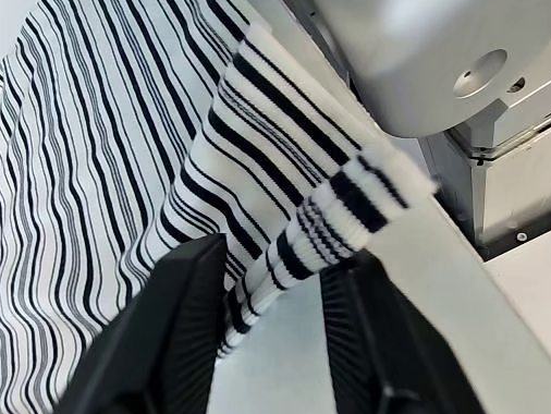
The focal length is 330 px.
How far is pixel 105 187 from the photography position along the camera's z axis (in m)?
0.148

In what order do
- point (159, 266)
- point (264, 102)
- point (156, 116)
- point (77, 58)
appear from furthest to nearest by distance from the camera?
point (77, 58) > point (156, 116) > point (264, 102) > point (159, 266)

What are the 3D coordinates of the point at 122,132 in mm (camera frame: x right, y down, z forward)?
(-69, -33, 153)

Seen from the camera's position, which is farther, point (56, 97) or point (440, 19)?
point (56, 97)

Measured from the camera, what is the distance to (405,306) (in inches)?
2.52

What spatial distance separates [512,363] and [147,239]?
0.123 m

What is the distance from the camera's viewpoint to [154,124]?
141mm

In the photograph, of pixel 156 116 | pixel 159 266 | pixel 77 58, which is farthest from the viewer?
pixel 77 58

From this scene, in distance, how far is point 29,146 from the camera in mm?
202

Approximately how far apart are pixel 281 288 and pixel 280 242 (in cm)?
1.1

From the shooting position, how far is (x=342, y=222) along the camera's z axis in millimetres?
71

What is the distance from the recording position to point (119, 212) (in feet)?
0.453

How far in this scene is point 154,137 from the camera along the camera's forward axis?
139 millimetres

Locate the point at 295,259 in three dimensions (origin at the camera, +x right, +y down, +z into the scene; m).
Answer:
(0.005, 0.012, 0.075)

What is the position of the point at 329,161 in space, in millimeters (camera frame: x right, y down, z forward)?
(15, -12, 91)

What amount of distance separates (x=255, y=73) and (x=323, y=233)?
0.063 meters

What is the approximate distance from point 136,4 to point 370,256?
0.176m

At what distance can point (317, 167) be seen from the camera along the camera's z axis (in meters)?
0.093

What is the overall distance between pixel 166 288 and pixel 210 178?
48mm

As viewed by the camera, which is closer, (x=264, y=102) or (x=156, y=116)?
(x=264, y=102)

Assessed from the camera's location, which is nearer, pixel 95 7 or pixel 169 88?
pixel 169 88

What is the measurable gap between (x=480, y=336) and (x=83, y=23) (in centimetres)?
24.6

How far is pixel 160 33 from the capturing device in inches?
6.18
